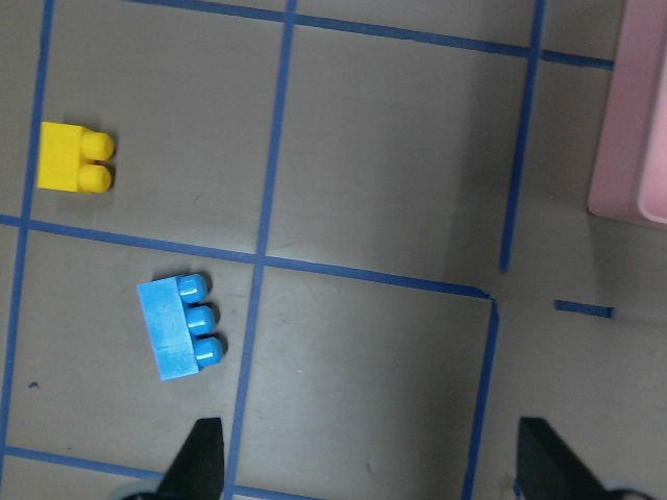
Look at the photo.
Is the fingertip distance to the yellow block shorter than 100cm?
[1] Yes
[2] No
1
